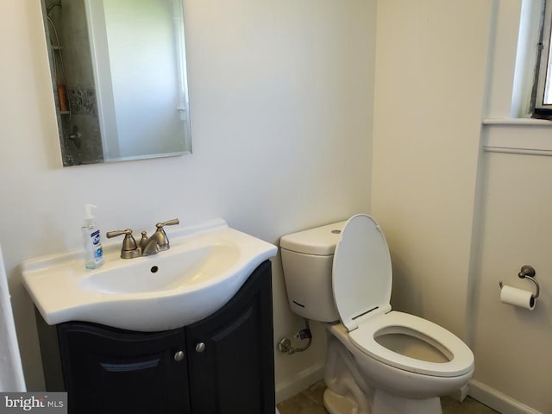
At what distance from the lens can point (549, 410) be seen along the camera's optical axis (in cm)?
170

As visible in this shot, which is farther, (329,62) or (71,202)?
(329,62)

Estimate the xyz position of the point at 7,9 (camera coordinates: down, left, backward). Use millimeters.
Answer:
(-525, 713, -1141)

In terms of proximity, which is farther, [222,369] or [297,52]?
[297,52]

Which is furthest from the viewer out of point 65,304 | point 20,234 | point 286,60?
point 286,60

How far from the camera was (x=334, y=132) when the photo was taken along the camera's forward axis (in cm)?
193

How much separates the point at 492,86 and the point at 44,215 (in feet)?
5.37

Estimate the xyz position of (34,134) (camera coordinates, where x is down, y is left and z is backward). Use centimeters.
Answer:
(-21, 69, -123)

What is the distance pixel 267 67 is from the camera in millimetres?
1663

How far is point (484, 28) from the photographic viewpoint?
1613mm

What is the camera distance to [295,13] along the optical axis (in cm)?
170

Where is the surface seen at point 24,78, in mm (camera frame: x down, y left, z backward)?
(-356, 695, -1188)

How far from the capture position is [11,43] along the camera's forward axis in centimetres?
116

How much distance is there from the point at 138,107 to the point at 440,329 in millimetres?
1405

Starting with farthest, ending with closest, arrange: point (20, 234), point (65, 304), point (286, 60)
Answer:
point (286, 60)
point (20, 234)
point (65, 304)

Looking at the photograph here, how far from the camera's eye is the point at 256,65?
1633 millimetres

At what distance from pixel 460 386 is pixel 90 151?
144 centimetres

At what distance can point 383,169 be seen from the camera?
2092 millimetres

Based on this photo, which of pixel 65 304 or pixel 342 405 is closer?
pixel 65 304

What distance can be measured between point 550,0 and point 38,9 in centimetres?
172

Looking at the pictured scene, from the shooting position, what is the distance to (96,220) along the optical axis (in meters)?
1.36

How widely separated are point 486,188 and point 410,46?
2.27 feet

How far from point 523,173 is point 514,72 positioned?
0.38 m
